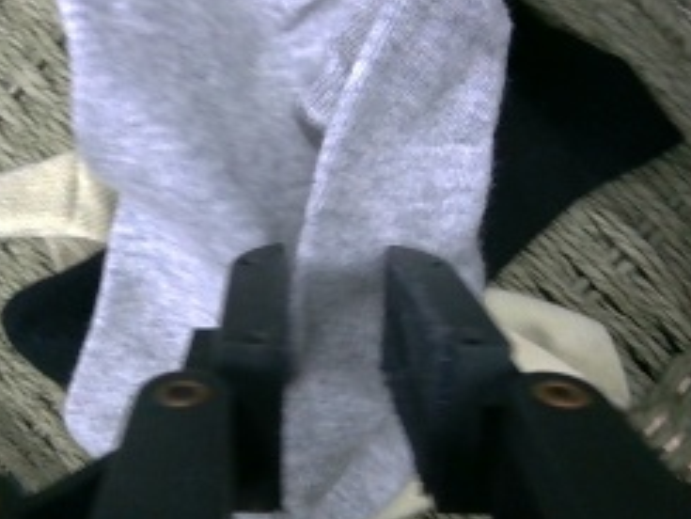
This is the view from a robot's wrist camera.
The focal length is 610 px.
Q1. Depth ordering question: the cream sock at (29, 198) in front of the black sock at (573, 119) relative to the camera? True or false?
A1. true

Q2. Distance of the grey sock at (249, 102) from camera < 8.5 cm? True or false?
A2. false

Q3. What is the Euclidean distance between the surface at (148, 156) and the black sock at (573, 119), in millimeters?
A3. 109 mm

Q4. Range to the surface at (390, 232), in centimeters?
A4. 9.8 cm

